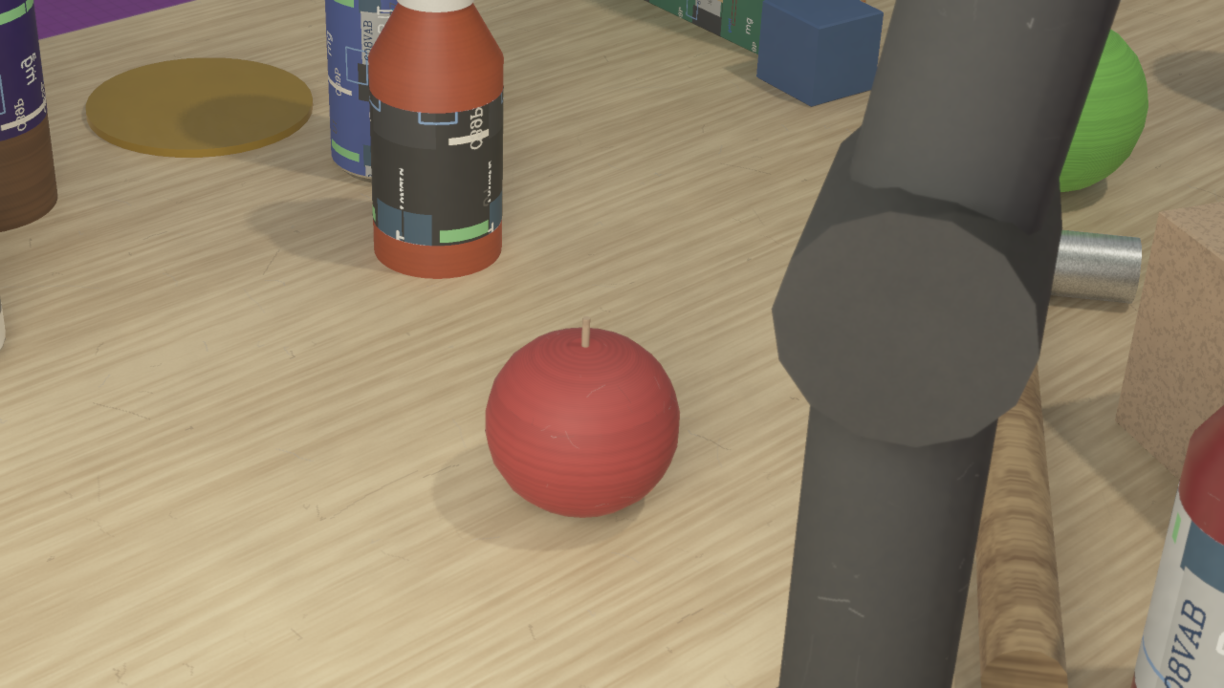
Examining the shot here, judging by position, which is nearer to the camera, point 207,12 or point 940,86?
point 940,86

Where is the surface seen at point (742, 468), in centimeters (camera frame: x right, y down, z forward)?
(4.5, 4.3, 65.8)

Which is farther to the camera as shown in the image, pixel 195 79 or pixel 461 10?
pixel 195 79

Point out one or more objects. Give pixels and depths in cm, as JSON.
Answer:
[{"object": "block", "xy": [819, 48], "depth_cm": 90.3}]

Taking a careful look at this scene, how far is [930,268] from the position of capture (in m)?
0.379

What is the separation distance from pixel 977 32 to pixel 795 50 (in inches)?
22.07

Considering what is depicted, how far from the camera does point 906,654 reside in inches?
17.45

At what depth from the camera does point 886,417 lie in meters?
0.399

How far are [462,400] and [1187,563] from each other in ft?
0.904

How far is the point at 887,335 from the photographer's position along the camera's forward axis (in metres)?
0.389

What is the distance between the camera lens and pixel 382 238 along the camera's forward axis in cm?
76.5

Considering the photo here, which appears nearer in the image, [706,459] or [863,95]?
[706,459]

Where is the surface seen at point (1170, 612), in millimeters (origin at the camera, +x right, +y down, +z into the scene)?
(153, 74, 521)

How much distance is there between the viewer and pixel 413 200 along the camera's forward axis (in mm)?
745

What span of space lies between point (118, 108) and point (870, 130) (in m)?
0.567

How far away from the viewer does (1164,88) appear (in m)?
0.956

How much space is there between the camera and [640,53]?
969mm

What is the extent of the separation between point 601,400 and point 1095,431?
20.0cm
